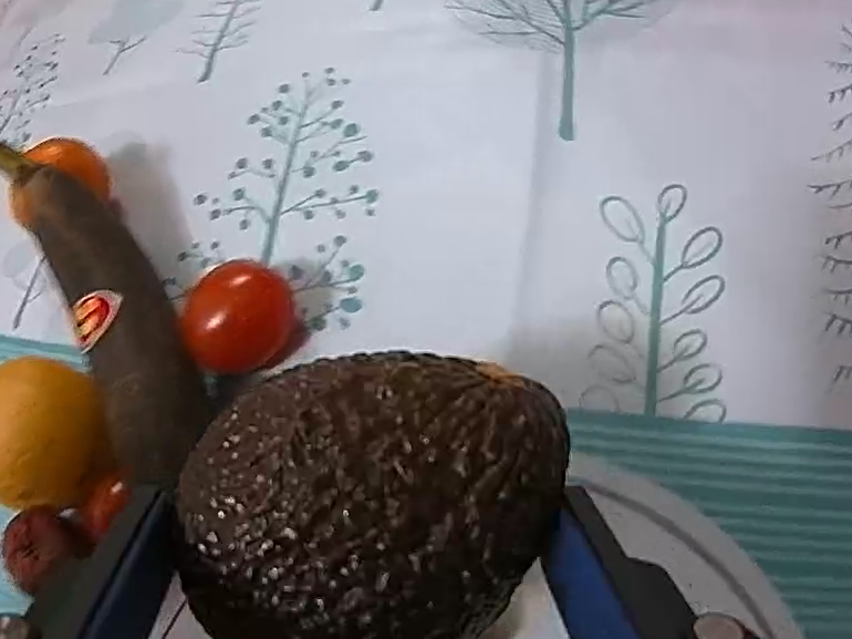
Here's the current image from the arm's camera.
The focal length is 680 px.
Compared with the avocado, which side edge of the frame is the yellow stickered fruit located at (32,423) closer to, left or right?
left
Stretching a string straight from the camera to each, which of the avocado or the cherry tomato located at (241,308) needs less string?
the avocado
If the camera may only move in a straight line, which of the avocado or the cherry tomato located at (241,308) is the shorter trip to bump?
the avocado
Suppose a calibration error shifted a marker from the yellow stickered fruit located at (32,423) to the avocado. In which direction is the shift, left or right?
right
